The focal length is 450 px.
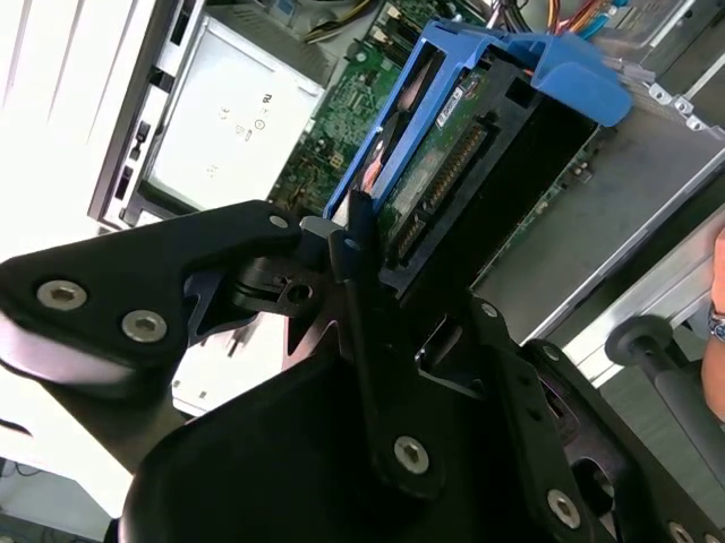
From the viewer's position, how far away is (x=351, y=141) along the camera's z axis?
0.429 meters

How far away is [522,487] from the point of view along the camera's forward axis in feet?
0.231

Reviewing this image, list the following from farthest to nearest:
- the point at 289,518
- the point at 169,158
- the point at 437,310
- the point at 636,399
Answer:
the point at 636,399 → the point at 169,158 → the point at 437,310 → the point at 289,518

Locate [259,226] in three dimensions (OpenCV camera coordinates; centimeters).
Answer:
(-2.4, -1.0, 10.6)

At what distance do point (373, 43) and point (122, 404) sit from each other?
38.3cm

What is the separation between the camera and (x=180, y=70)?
0.262m

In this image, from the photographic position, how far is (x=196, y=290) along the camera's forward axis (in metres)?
0.096

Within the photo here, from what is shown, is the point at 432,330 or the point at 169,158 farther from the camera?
the point at 169,158

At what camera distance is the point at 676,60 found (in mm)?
399

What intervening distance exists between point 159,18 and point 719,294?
61.8 centimetres

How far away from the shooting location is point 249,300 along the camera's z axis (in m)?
0.107

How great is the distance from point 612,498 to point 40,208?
58.1 centimetres

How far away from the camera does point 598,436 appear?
0.333 ft

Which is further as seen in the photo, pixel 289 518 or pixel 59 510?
pixel 59 510

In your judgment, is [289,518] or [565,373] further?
[565,373]

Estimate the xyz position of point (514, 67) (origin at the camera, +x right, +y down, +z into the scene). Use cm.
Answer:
(3.6, -4.7, 10.4)

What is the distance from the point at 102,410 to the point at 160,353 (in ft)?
0.040

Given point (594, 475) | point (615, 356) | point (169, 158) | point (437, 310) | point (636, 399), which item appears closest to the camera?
point (594, 475)

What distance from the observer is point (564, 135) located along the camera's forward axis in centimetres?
10.5

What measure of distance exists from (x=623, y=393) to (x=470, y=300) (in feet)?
6.723

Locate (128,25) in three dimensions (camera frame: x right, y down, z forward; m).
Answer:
(-0.208, -0.218, 0.396)

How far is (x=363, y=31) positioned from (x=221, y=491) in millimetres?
401

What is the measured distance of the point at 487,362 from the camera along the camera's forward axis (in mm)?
100
